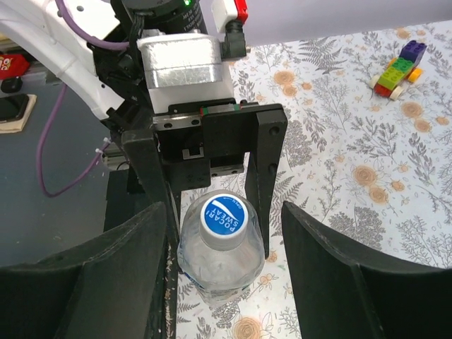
Does the Pocari Sweat bottle seen at x=220, y=251 need a smaller clear spot on the shelf than the cap seen at x=223, y=212 before the robot sets it down? no
If both were moved onto an empty tray, which would take up less of its surface, the cap seen at x=223, y=212 or the Pocari Sweat bottle seen at x=220, y=251? the cap
